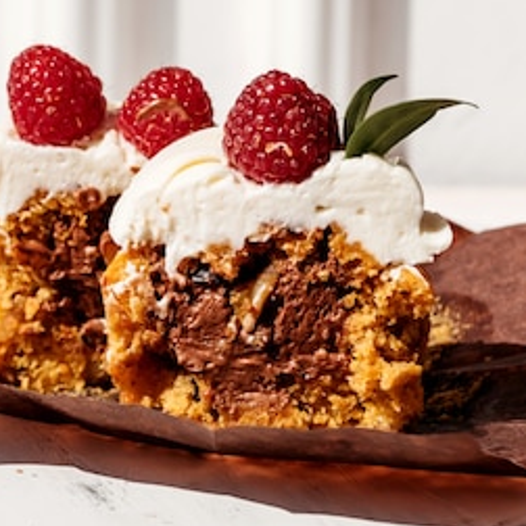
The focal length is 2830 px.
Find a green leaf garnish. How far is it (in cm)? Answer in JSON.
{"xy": [393, 126], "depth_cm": 53.0}
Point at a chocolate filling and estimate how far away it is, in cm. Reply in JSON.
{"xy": [255, 322], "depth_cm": 54.1}
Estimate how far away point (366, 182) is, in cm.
53.2
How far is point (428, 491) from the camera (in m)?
0.491
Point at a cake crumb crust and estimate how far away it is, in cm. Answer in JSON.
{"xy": [270, 332], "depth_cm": 54.2}
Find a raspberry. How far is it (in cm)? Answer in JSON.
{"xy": [280, 130], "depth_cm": 52.8}
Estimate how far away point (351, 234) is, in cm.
53.5
